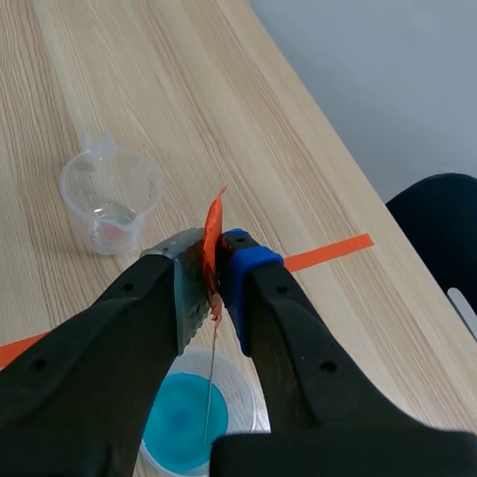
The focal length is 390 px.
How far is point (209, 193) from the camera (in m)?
0.509
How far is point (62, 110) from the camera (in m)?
0.506
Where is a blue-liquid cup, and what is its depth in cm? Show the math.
Position in the image: (176, 447)
Opposite edges: (146, 459), (239, 370)
Size in pixels = sqrt((239 - 146)^2 + (459 - 370)^2) = 129 px
Physical size: about 11.5 cm
Distance from the camera = focal length * physical size / size in pixels = 390 * 11.5 / 129 = 34.8 cm
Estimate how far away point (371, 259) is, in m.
0.534
